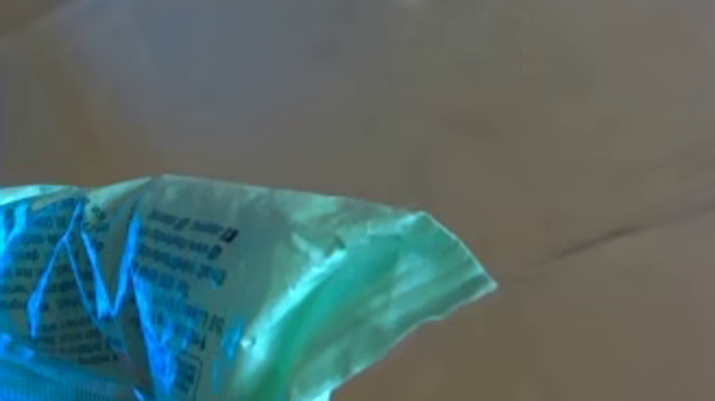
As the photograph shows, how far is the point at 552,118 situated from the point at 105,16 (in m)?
0.139

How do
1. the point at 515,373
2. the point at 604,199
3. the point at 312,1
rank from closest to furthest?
the point at 312,1 < the point at 604,199 < the point at 515,373

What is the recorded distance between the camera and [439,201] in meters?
0.234

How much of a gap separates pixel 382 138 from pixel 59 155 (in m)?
0.107

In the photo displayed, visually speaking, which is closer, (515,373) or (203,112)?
(203,112)

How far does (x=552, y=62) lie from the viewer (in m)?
0.216

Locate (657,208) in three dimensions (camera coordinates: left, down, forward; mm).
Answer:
(-91, 2, 235)

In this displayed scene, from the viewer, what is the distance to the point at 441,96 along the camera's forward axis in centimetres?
22.0

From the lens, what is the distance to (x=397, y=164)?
229 mm

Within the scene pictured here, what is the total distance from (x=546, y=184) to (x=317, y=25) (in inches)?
3.41

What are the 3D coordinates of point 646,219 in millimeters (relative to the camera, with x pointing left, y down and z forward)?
(-88, 6, 237)

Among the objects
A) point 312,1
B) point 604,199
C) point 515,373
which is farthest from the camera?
point 515,373

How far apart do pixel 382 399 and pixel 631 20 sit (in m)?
0.151

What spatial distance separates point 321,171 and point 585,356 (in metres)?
0.112

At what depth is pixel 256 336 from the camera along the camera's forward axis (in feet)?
0.220

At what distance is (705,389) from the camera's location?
0.862 ft

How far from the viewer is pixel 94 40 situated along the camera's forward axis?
211 millimetres

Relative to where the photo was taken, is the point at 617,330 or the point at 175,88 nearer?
the point at 175,88

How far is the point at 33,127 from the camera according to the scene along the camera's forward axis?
0.729 feet

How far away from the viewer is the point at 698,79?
219 millimetres

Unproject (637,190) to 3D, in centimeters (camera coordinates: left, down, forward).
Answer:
(-8.4, -0.3, 23.3)

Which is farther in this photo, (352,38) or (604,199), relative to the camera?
(604,199)

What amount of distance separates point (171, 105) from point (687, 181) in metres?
0.160
